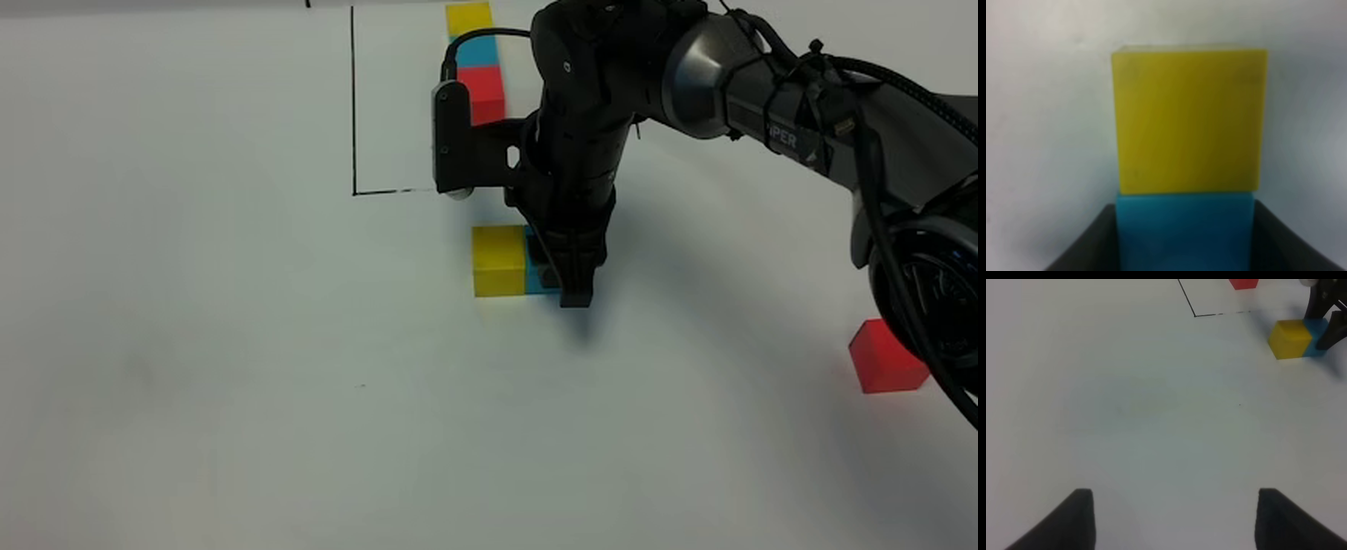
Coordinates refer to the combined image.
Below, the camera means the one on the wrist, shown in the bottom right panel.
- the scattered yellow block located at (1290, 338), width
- ~2 inches
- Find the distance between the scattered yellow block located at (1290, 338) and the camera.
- ~18 inches
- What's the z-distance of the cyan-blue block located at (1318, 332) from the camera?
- ~18 inches
